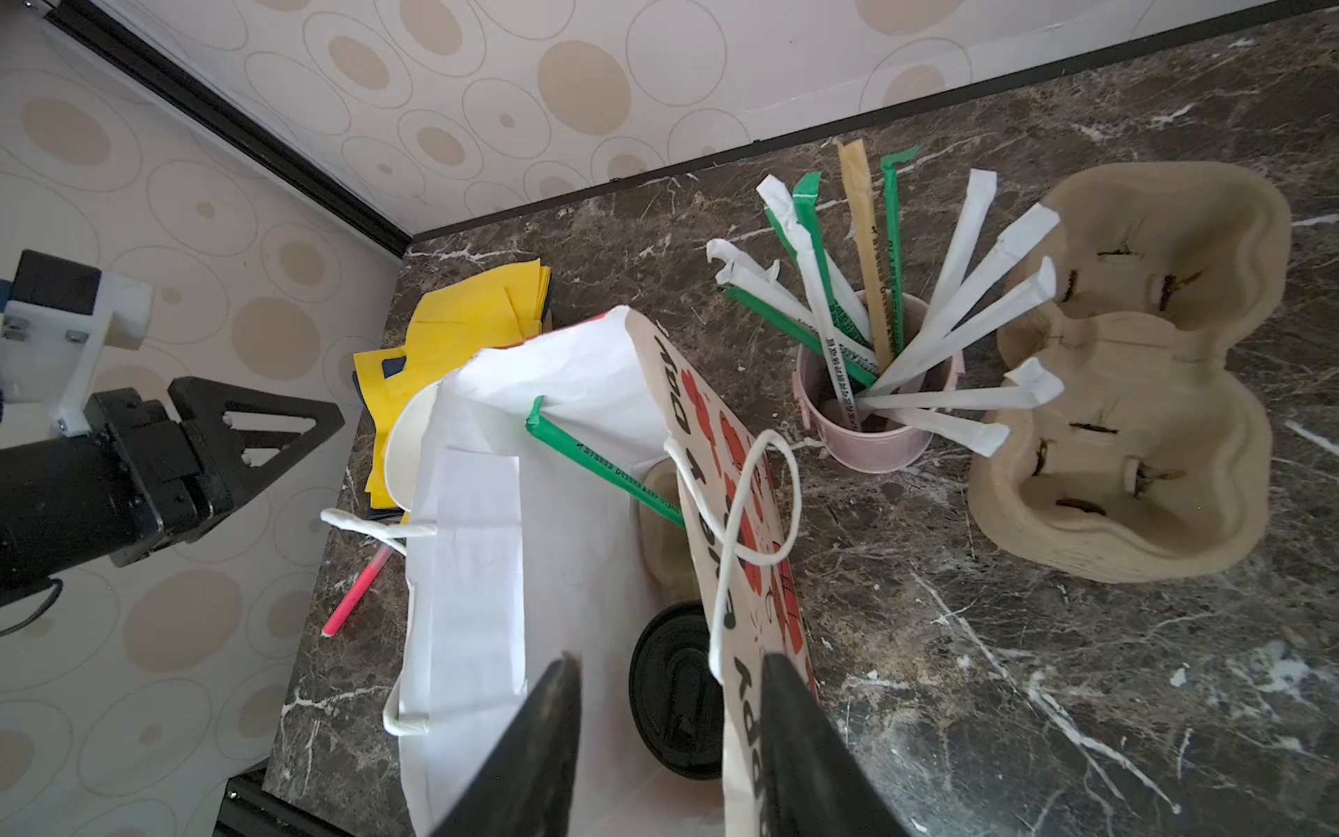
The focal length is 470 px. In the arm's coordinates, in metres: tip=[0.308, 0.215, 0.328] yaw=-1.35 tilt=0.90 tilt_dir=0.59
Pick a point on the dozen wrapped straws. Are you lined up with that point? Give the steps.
Dozen wrapped straws: pixel (964, 238)
Spot straight below the gripper: (837, 626)
Error right in the image ≈ 0.103 m
Error up in the image ≈ 0.190 m
Image right, in the arm's axes = (cos(yaw), sin(yaw)) = (cos(-1.35), sin(-1.35)) = (0.219, -0.976)
Image up, in the arm's axes = (-sin(yaw), cos(yaw)) = (0.976, 0.219)
Move = error right * image right + error up * image up = 0.103 * (0.219, -0.976) + 0.190 * (0.976, 0.219) = (0.208, -0.059) m
Goal = tip + move = (0.308, 0.215) + (0.208, -0.059) = (0.516, 0.156) m
Distance to move = sqrt(0.208^2 + (-0.059)^2) = 0.216 m
Lined up (within 0.02 m)? 0.216 >= 0.02, so no
